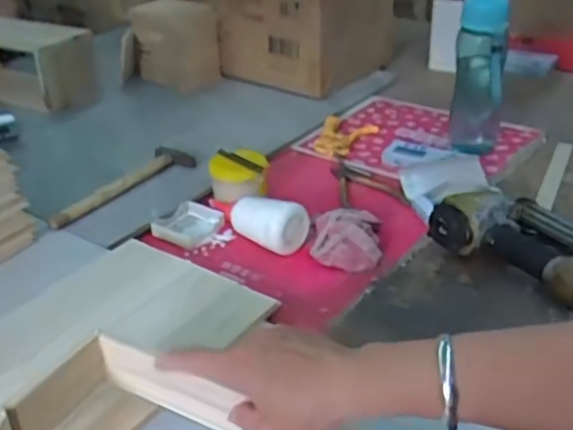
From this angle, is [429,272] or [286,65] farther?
[286,65]

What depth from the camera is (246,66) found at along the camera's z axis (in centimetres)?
131.9

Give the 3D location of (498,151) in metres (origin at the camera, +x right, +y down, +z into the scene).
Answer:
(0.339, -0.101, 1.044)

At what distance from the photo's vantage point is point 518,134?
1.090m

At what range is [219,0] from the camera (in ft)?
4.253

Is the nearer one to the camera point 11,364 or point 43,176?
point 11,364

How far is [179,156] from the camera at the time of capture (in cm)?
101.9

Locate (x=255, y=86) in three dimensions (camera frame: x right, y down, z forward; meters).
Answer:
(-0.063, -0.262, 1.325)

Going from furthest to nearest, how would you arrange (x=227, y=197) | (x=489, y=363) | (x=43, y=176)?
(x=43, y=176) > (x=227, y=197) > (x=489, y=363)

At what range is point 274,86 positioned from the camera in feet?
4.294

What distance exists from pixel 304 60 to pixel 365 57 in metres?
0.239

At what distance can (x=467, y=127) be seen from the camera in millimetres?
1196

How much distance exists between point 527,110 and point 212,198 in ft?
2.205

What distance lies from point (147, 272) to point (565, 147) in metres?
0.668

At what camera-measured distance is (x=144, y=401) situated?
21.98 inches

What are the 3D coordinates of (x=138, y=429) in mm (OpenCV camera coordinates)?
(-125, 181, 548)

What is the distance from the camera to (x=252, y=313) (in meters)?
0.660

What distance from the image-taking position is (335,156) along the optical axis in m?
1.062

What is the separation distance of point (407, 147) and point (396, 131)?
10.6 cm

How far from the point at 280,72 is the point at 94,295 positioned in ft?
2.203

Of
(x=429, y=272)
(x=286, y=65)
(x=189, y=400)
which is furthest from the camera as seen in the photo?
(x=286, y=65)

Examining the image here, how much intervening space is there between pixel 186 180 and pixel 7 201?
268 millimetres

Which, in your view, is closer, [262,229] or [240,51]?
[262,229]
